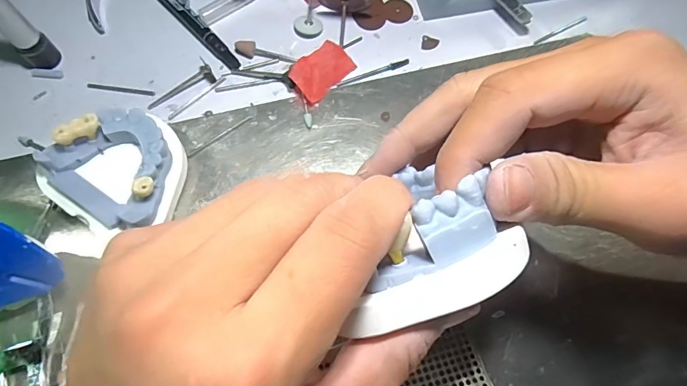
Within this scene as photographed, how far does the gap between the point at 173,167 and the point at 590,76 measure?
0.654 ft

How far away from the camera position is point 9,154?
0.246 m

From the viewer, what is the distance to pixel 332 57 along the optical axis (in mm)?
267

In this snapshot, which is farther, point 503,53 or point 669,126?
point 503,53

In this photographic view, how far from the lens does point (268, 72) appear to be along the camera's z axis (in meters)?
0.273

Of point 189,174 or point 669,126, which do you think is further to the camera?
point 189,174

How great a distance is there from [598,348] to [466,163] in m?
0.156

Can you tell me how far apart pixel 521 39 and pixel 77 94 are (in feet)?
0.955

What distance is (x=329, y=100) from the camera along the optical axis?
265mm

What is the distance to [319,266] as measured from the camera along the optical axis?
4.13 inches

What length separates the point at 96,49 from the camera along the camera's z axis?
273 millimetres

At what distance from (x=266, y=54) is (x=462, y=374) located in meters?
0.221

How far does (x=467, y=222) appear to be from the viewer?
12.9 centimetres

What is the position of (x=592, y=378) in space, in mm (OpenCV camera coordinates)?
(125, 93, 215)

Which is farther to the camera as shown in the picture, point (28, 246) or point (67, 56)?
point (67, 56)

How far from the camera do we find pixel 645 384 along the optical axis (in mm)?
217

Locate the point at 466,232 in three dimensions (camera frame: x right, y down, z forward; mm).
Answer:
(37, 12, 129)

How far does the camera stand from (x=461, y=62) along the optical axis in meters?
0.280

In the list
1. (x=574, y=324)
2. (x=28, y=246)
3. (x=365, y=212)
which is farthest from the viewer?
(x=574, y=324)

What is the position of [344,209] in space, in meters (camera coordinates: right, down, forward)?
(0.000, 0.004, 0.116)

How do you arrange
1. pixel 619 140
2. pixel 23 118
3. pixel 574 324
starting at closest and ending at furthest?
pixel 619 140
pixel 574 324
pixel 23 118

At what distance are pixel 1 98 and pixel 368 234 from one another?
273 mm

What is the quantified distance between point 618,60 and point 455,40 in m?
0.167
